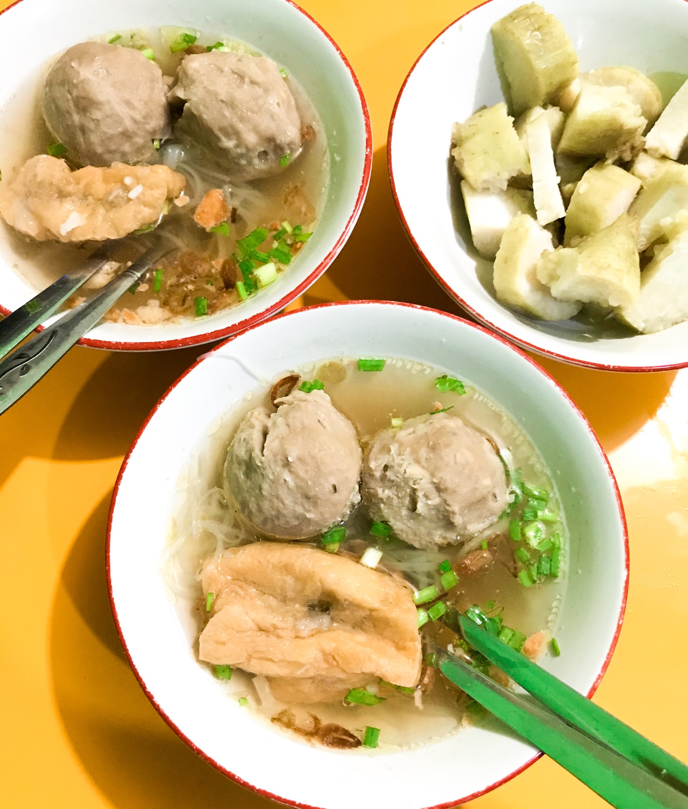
Report the depth value at the large gray meatball located at (x=294, y=467). [centimeters]
26 cm

I need to know: is the spot at (x=54, y=540) over 12 cm from the camera?
yes

How far are the spot at (x=54, y=540) and the large gray meatball located at (x=294, y=467) from each other? [centimeters]
10 cm

Check whether the distance from the camera to the spot at (x=6, y=234) is below 20 cm.
no

Find the distance between the spot at (x=456, y=172) and the camera. [centimeters]
31 cm

Is the spot at (x=249, y=240) less than 60 cm away from where the picture was taken?
yes

